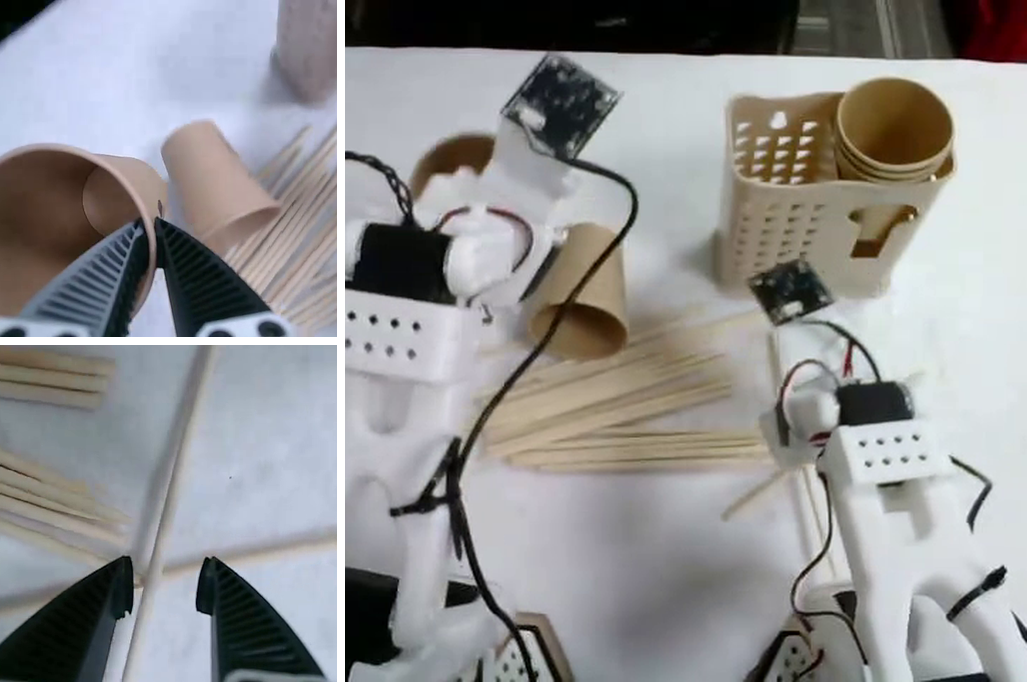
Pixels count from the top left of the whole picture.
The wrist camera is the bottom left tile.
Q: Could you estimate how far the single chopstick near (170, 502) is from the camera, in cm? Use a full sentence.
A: Measured from the camera, the single chopstick near (170, 502) is 15.6 centimetres away.
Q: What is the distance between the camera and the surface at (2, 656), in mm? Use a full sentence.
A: Measured from the camera, the surface at (2, 656) is 83 millimetres away.
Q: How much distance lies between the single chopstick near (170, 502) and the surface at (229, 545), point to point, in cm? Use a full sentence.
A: The vector from the single chopstick near (170, 502) to the surface at (229, 545) has a length of 3.2 centimetres.
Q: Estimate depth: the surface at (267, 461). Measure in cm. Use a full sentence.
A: The surface at (267, 461) has a depth from the camera of 15.7 centimetres.
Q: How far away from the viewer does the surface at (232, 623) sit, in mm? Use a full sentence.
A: The distance between the lens and the surface at (232, 623) is 100 millimetres.
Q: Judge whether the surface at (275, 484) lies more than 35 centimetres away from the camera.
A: Nope.
